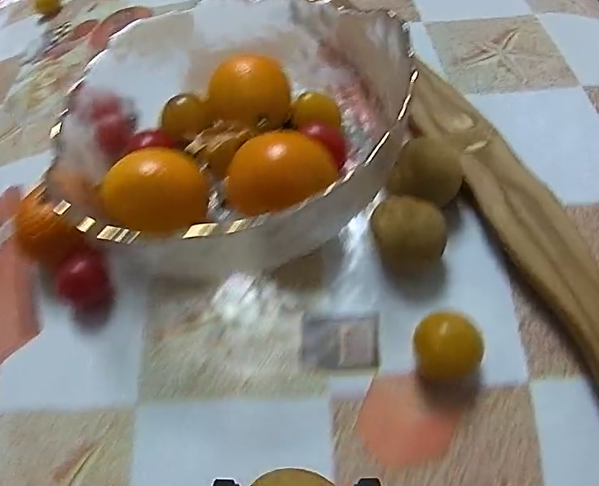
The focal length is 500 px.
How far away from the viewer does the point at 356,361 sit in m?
0.149

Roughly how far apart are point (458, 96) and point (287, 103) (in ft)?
0.233

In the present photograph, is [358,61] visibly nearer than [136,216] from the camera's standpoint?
No

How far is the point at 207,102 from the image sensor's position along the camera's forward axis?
0.194 meters

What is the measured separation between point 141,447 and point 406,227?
0.107 meters

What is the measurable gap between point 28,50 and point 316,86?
0.233m

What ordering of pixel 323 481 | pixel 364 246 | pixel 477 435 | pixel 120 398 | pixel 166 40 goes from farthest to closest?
pixel 166 40, pixel 364 246, pixel 120 398, pixel 477 435, pixel 323 481

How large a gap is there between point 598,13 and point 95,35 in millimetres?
306

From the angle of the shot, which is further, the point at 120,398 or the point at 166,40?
the point at 166,40

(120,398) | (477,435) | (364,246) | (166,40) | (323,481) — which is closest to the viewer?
(323,481)

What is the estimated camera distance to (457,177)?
16.5 cm

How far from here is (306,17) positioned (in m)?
0.191

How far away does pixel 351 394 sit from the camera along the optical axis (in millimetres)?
143

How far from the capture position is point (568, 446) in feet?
0.409

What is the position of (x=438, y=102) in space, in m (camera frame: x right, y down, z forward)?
(0.055, -0.059, 0.195)

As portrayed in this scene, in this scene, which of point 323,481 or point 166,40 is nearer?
point 323,481

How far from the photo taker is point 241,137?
172 millimetres

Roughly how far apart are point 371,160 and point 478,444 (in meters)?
0.086

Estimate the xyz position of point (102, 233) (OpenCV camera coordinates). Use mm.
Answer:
(-53, -5, 129)

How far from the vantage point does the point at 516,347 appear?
0.145 metres

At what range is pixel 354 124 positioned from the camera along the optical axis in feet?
0.651

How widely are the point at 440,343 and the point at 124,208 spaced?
107mm

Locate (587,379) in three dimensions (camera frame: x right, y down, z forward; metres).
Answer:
(0.091, 0.038, 0.135)
